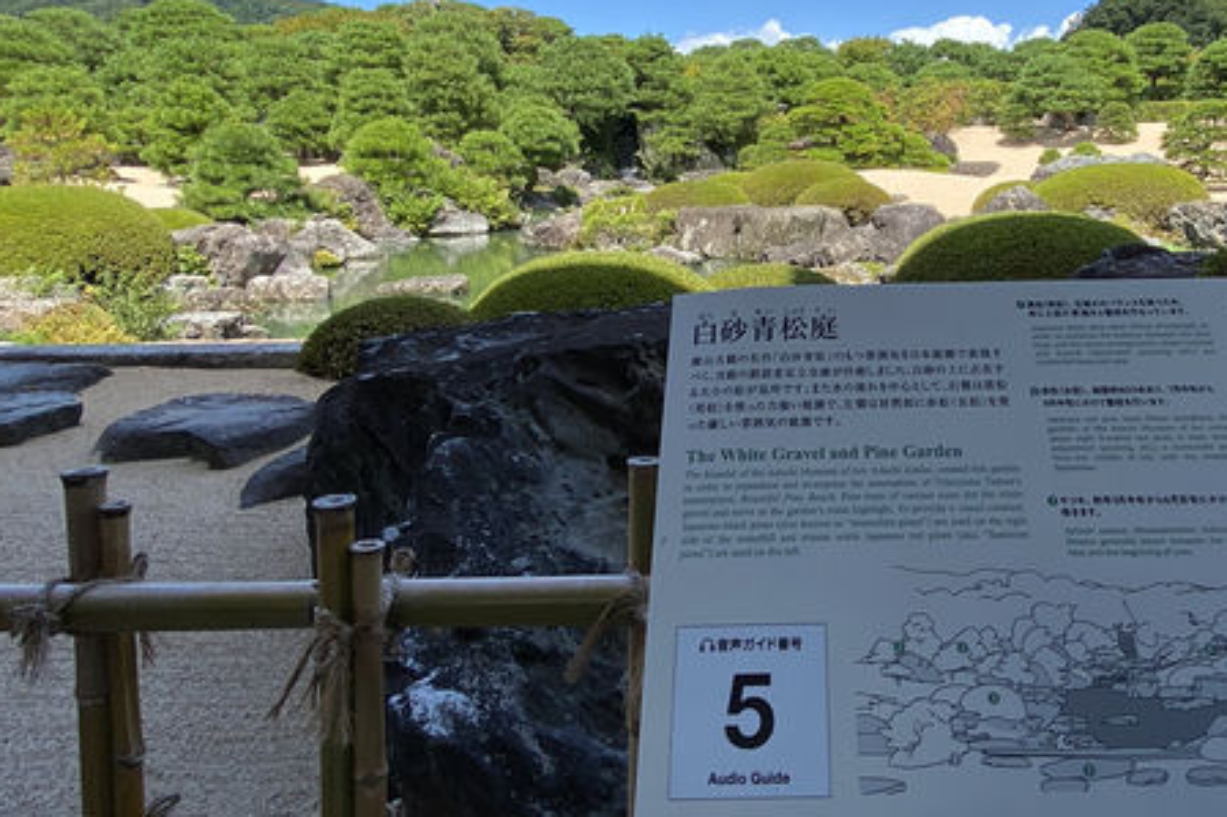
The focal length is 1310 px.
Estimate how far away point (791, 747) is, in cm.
104.6
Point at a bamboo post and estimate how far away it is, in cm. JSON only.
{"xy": [94, 791], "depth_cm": 136.8}
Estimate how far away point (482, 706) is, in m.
2.16
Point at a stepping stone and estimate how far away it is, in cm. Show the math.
Position in the image: (209, 430)
Opposite edges: (97, 441), (312, 416)
Size in pixels = sqrt((312 - 97)**2 + (441 - 416)**2) = 216 px
Actual size ~ 75.0 cm
Depth = focal length * actual size / size in pixels = 1310 * 75.0 / 216 = 454.9 cm
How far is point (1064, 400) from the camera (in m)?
1.22
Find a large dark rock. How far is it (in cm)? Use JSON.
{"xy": [501, 509], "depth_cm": 246.0}
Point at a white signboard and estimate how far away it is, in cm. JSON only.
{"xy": [1094, 566], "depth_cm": 112.0}
